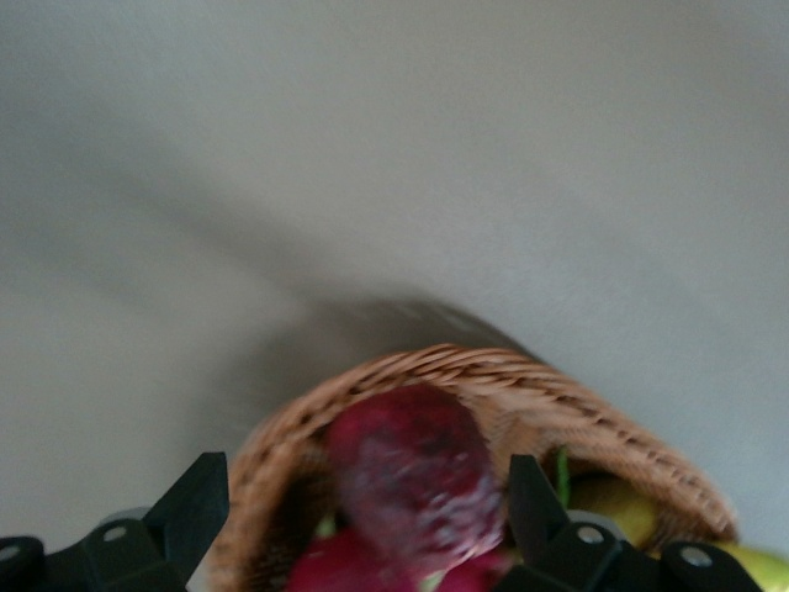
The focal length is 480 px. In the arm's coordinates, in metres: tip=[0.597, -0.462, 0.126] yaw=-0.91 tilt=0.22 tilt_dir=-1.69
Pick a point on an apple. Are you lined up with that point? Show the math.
Apple: at (413, 475)
Where the gripper would land: (355, 406)
Offset right in the picture ≈ 0.022 m
Offset up in the picture ≈ -0.022 m
Picture right, in the arm's axes = (cos(yaw), sin(yaw)) = (cos(-0.91), sin(-0.91)) = (0.614, -0.790)
Picture up, in the arm's axes = (-sin(yaw), cos(yaw)) = (0.790, 0.614)
Move = offset right × picture right + offset up × picture up = 0.022 × (0.614, -0.790) + (-0.022) × (0.790, 0.614) = (-0.004, -0.031) m
New position = tip + move = (0.597, -0.462) + (-0.004, -0.031) = (0.593, -0.493) m
Length of the move = √((-0.004)² + (-0.031)²) = 0.031 m
Lined up (within 0.02 m)? 0.031 ≥ 0.02, so no
